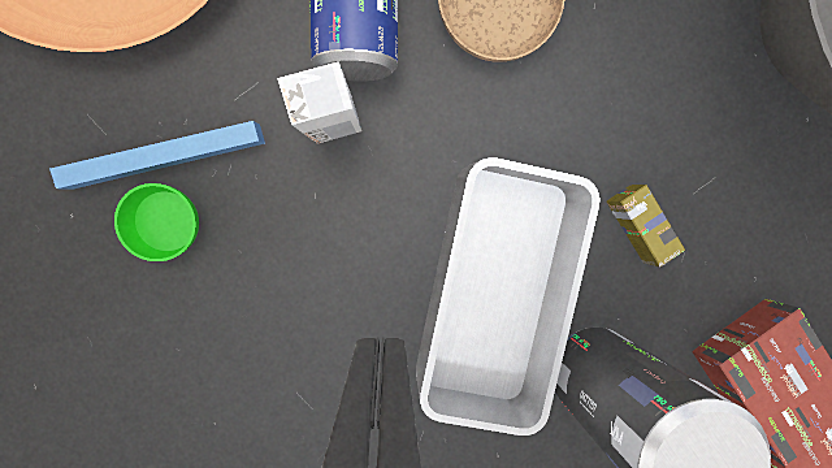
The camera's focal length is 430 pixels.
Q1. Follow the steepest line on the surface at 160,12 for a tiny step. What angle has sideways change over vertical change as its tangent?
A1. 62°

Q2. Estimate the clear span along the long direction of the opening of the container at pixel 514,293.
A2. 6.3 inches

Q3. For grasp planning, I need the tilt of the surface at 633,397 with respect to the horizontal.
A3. 90°

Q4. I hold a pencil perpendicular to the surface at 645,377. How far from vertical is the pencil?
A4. 90°

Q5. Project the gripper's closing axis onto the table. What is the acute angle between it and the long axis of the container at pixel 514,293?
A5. 78°

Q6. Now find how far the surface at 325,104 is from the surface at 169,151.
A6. 5.0 inches

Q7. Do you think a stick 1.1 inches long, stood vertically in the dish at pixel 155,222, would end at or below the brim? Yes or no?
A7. no

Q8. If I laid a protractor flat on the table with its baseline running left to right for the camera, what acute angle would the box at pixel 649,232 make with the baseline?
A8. 56°

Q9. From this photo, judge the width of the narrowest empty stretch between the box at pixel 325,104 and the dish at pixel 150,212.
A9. 3.5 inches

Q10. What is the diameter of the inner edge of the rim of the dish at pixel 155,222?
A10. 1.9 inches

